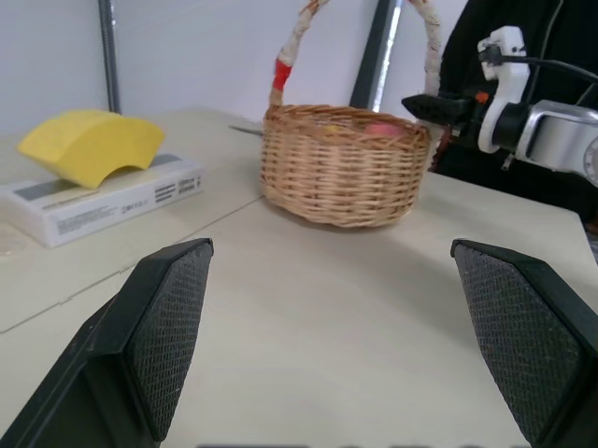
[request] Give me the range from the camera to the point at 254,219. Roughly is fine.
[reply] 40 cm
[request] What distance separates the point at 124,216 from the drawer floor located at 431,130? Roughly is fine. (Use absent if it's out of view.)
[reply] absent
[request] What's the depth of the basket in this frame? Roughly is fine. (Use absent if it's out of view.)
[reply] 37 cm
